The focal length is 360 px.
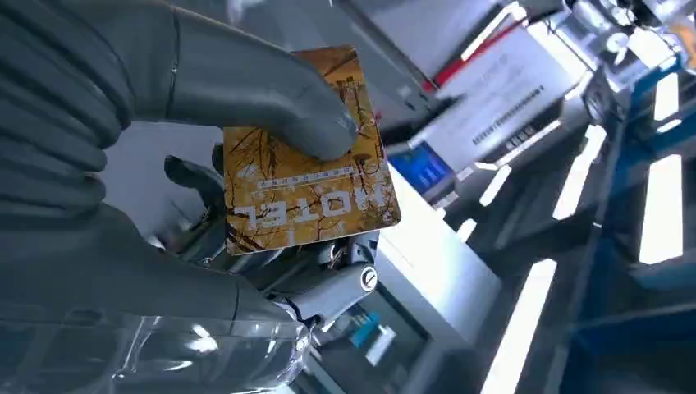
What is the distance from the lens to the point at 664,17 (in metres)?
1.49

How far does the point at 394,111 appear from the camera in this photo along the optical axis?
1.40m

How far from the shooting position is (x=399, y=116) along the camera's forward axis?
1397mm
